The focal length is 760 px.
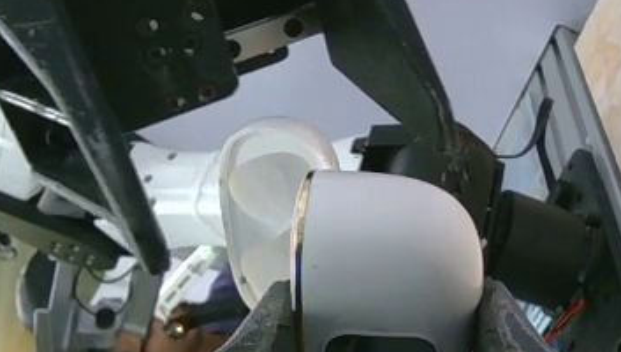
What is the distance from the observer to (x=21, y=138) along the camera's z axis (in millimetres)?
207

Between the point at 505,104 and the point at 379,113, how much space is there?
126 mm

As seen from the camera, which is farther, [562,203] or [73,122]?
[562,203]

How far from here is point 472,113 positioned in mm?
750

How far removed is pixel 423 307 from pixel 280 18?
132 millimetres

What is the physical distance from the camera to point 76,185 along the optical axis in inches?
7.80

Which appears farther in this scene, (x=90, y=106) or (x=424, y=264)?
(x=90, y=106)

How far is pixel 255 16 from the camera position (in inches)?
8.91

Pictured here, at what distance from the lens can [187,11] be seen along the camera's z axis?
0.696 ft

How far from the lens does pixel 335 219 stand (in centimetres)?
11.8

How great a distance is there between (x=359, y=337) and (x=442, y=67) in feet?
2.079

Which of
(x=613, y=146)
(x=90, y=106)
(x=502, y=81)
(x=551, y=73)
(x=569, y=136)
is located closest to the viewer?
(x=90, y=106)

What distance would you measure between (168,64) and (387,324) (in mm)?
121

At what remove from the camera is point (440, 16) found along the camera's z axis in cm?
70.0

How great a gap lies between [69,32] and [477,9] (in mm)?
573

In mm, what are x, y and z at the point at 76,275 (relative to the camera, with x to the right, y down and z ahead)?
(-257, 112, 892)

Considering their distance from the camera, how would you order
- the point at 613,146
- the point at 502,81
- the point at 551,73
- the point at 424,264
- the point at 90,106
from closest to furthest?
the point at 424,264, the point at 90,106, the point at 613,146, the point at 551,73, the point at 502,81

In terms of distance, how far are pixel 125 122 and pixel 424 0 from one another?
20.62 inches

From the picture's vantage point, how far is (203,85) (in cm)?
22.0

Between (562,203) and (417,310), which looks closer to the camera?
(417,310)

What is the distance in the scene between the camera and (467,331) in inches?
4.77

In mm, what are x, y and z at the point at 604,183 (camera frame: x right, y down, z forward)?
(191, 5, 474)

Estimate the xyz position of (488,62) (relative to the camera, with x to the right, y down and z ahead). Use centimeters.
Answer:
(17.1, -10.9, 71.6)
